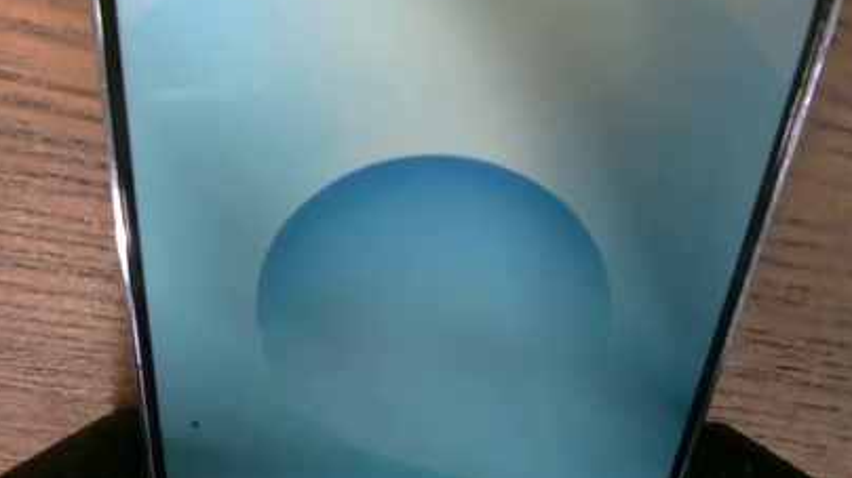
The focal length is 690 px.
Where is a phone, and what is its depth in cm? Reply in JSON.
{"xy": [460, 76], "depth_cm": 6.8}
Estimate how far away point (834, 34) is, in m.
0.07
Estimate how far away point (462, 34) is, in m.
0.07
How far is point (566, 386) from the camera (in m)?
0.08
